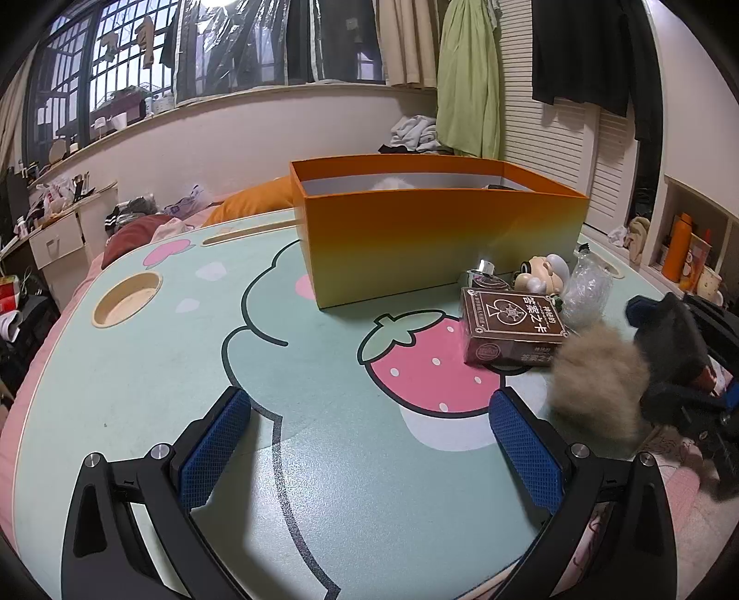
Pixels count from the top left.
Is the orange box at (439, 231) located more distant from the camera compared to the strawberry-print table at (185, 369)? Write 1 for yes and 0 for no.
1
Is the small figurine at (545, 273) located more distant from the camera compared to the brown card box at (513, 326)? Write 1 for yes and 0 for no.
1
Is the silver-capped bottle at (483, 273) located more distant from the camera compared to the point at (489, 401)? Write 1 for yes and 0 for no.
1
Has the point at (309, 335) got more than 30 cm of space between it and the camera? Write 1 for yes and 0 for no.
0
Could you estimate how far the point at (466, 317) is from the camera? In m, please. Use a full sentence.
The z-distance from the camera to the point at (466, 317) is 0.137 m.
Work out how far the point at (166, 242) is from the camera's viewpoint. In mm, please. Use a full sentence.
Seen from the camera, the point at (166, 242) lies at a depth of 261 mm.
